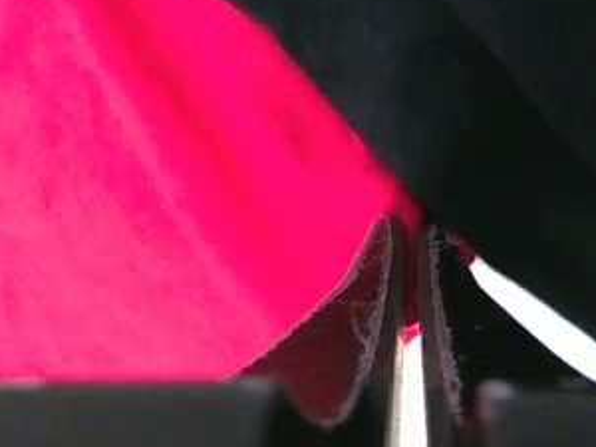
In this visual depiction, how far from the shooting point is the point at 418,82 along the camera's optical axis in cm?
12.2

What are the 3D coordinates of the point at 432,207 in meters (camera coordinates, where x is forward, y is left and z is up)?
(0.138, -0.024, 0.003)

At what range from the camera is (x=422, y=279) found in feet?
0.366

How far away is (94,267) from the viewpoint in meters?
0.212

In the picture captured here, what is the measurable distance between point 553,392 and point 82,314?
0.203 metres

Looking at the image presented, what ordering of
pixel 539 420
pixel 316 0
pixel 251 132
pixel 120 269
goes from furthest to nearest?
pixel 120 269 → pixel 251 132 → pixel 316 0 → pixel 539 420

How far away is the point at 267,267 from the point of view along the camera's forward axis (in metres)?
0.172

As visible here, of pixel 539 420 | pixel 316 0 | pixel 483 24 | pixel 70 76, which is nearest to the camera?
pixel 539 420

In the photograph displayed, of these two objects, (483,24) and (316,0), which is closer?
(483,24)

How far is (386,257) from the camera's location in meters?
0.122

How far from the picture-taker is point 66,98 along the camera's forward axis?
18.6cm

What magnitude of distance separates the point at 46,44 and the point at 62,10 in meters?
0.014

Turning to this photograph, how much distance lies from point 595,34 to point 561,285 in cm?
5.2

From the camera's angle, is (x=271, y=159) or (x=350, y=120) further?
(x=271, y=159)

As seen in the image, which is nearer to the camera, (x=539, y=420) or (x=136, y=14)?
(x=539, y=420)

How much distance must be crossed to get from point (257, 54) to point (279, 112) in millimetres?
12

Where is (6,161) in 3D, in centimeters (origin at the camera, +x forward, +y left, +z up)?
(20.9, 7.3, 1.6)

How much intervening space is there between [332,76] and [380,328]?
2.10 inches

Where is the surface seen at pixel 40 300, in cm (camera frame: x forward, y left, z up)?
(23.2, 7.0, -2.1)

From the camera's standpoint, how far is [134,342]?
0.716ft

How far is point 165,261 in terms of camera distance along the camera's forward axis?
0.195 m

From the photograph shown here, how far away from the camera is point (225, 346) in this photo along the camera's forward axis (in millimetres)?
198

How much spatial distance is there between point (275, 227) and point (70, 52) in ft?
0.197
